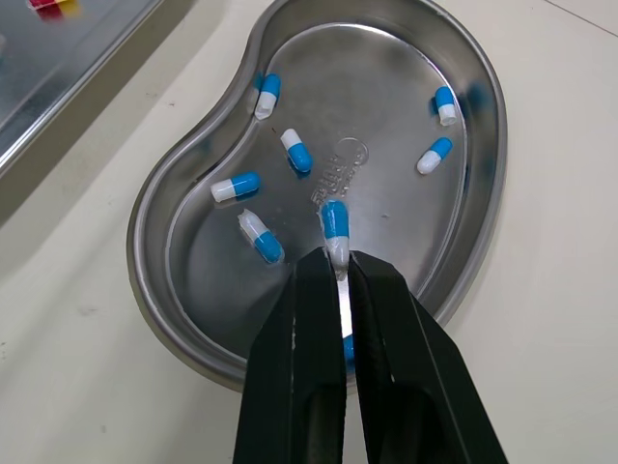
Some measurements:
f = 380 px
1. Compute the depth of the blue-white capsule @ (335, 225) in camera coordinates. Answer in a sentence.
In camera coordinates, the blue-white capsule @ (335, 225) has a depth of 10.9 centimeters.
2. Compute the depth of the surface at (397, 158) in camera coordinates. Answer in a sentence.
In camera coordinates, the surface at (397, 158) has a depth of 17.2 centimeters.
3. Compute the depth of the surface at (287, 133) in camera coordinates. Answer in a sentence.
In camera coordinates, the surface at (287, 133) has a depth of 15.7 centimeters.
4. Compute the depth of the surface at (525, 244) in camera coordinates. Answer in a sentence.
In camera coordinates, the surface at (525, 244) has a depth of 16.5 centimeters.
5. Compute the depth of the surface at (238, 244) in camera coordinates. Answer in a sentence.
In camera coordinates, the surface at (238, 244) has a depth of 14.5 centimeters.
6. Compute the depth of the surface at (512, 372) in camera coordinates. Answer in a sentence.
In camera coordinates, the surface at (512, 372) has a depth of 14.4 centimeters.
